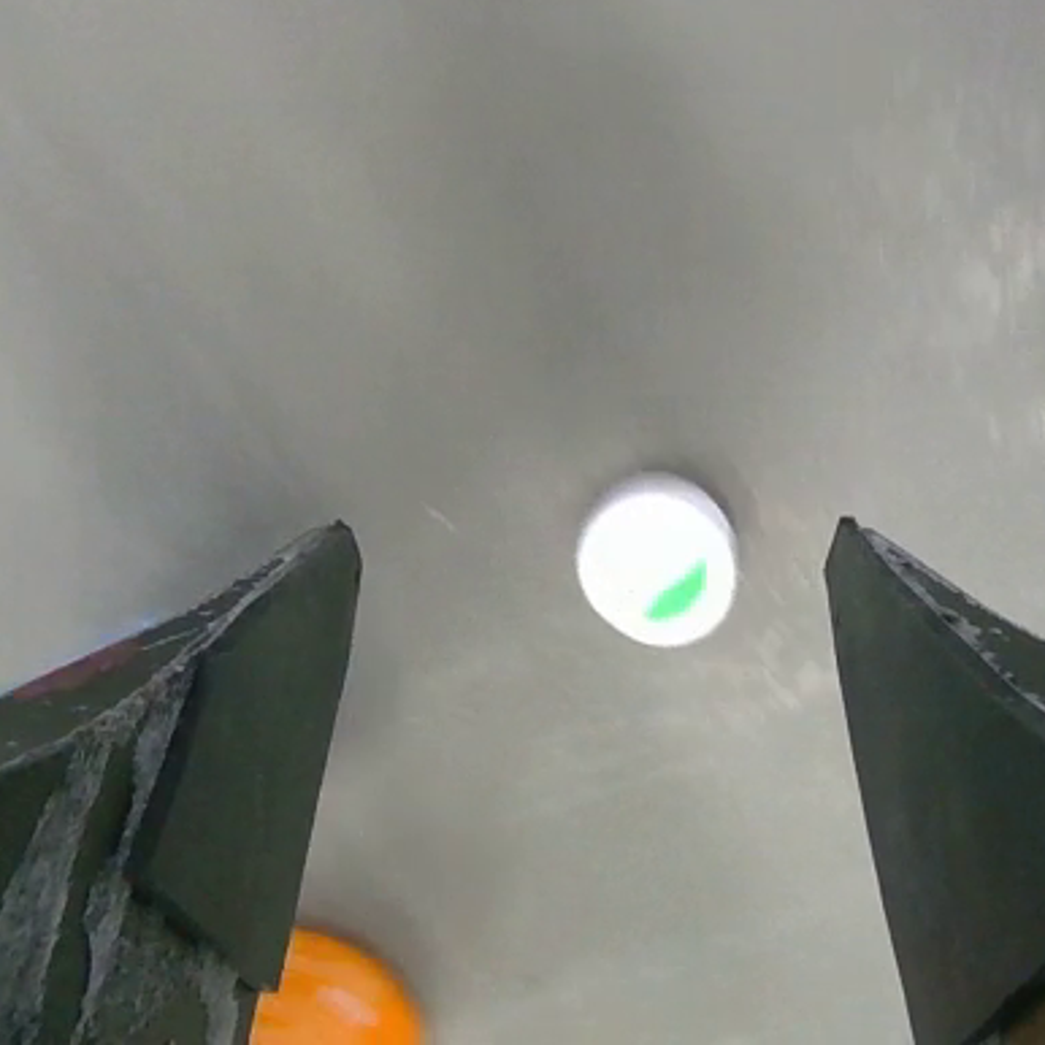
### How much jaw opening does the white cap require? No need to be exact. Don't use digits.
thirty-three millimetres

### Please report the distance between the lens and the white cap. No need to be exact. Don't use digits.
two hundred twenty-three millimetres

